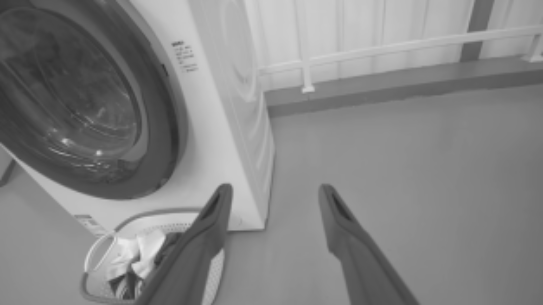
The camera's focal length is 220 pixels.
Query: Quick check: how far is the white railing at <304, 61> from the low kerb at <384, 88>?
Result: 50 cm
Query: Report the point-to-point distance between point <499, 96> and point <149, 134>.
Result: 164 cm
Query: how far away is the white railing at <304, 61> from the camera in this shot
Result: 138 cm
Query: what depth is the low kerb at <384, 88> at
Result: 130 cm
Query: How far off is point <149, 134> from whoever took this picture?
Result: 45 cm
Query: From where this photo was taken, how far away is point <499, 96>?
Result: 115 cm
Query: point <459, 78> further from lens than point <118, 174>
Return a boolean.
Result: True
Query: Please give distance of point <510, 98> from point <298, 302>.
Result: 145 cm
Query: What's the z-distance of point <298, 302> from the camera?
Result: 49 cm
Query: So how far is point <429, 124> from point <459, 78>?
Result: 45 cm
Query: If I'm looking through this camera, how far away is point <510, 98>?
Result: 110 cm
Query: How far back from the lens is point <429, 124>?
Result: 105 cm
